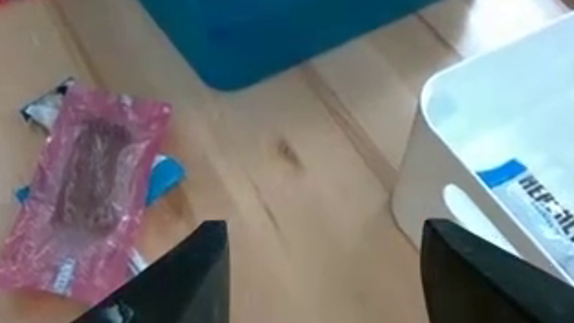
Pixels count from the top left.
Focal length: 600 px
Prompt: Taking the camera as the origin, where is the packet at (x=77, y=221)? Express it as x, y, z in cm along x forward, y right, z down.
Response: (27.2, -9.5, 3.2)

